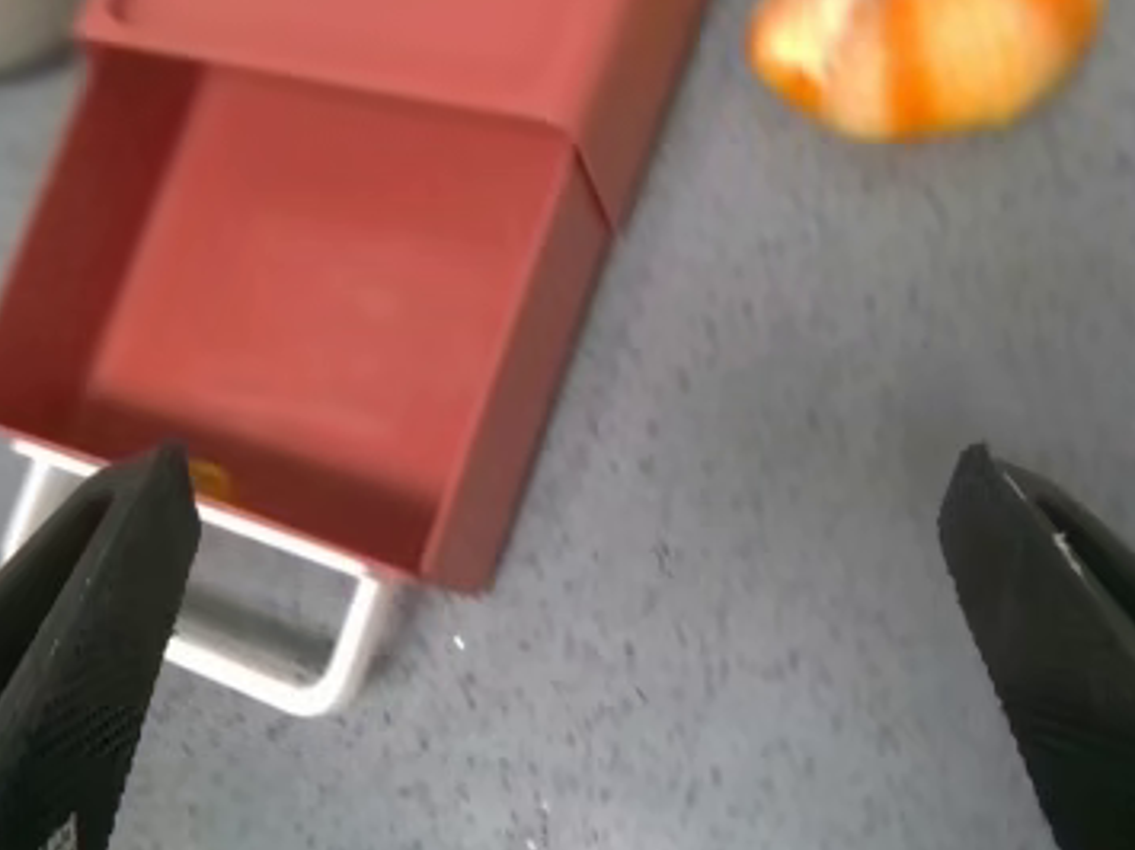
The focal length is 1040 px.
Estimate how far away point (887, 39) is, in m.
0.319
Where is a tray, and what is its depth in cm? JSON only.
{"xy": [305, 292], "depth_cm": 40.3}
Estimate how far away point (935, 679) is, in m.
0.314
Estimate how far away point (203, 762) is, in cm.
38.4
